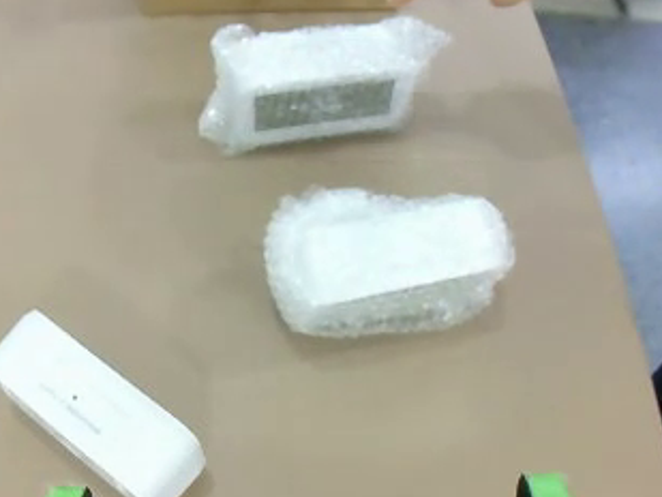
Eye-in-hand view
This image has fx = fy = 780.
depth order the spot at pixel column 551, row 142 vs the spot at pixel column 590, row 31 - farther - the spot at pixel column 590, row 31
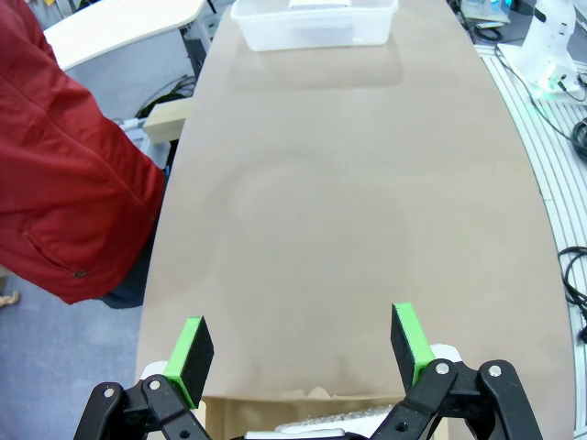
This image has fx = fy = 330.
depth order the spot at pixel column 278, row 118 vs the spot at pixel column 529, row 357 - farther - the spot at pixel column 278, row 118
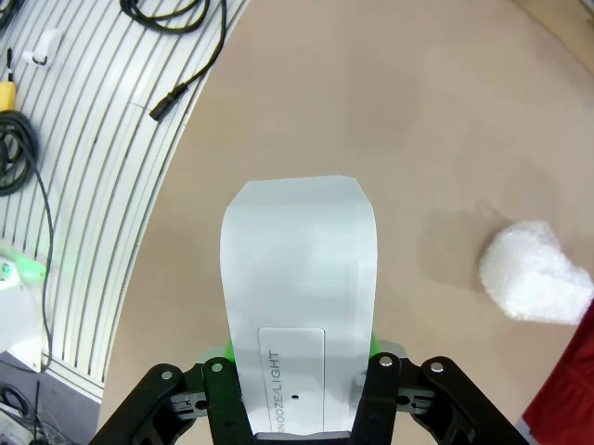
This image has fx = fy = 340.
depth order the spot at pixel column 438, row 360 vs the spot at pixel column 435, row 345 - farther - the spot at pixel column 435, row 345
